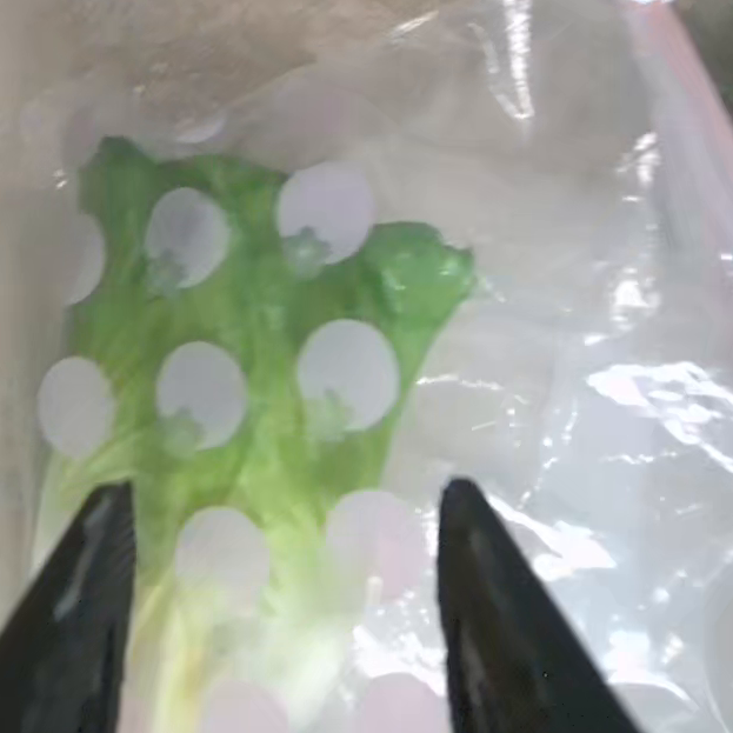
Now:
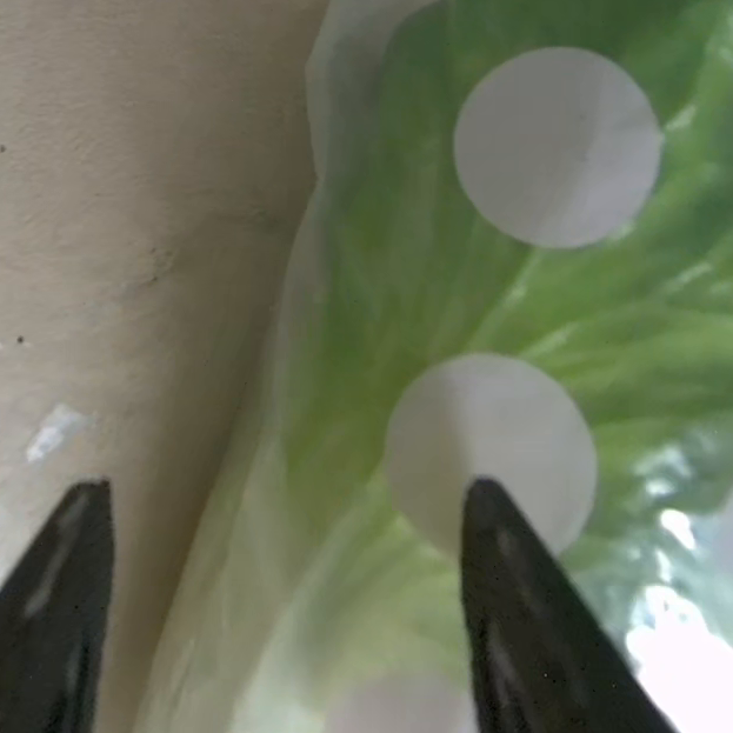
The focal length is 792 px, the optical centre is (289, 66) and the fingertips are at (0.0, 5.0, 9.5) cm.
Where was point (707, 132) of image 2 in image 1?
[128, 228]
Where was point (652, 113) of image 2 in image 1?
[100, 230]
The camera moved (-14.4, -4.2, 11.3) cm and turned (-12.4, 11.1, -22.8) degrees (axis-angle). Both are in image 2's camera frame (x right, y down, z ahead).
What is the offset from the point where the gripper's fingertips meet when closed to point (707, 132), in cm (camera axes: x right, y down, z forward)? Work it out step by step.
In image 1: (128, 228)
Lens distortion: small
With the camera's turn undone = (128, 228) rotated by (12.4, -11.1, 22.8) degrees = (-54, -47)
Disparity in x = -54 − 707 = -761 px
Pixels from centre = -54 − 289 = -343 px
Depth = (focal length × move right − pixels from centre × move ahead) ÷ disparity = (792 × (-14.4) − (-343) × 11.3) ÷ (-761) = (-11404.8 − (-3875.9)) ÷ (-761) = -7528.9 ÷ (-761) = 9.9 cm
Right of the camera = (x − centre x) × depth ÷ focal length = (707 − 289) × 9.9 ÷ 792 = 5.2 cm
Down from the camera = (y − centre y) × depth ÷ focal length = (132 − 66) × 9.9 ÷ 792 = 0.8 cm
From the fingertips = (right, down, depth) − fingertips = (5.2, 0.8, 9.9) − (0.0, 5.0, 9.5) = (5.2, -4.2, 0.4) cm
Is that point where the fingertips would close? no
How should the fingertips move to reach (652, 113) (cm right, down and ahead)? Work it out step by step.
In image 1: (100, 230)
Lens distortion: small
With the camera's turn undone = (100, 230) rotated by (12.4, -11.1, 22.8) degrees = (-84, -57)
Disparity in x = -84 − 652 = -736 px
Pixels from centre = -84 − 289 = -373 px
Depth = (focal length × move right − pixels from centre × move ahead) ÷ disparity = (792 × (-14.4) − (-373) × 11.3) ÷ (-736) = (-11404.8 − (-4214.9)) ÷ (-736) = -7189.9 ÷ (-736) = 9.8 cm
Right of the camera = (x − centre x) × depth ÷ focal length = (652 − 289) × 9.8 ÷ 792 = 4.5 cm
Down from the camera = (y − centre y) × depth ÷ focal length = (113 − 66) × 9.8 ÷ 792 = 0.6 cm
From the fingertips = (right, down, depth) − fingertips = (4.5, 0.6, 9.8) − (0.0, 5.0, 9.5) = (4.5, -4.4, 0.3) cm
Is that point where the fingertips would close? no
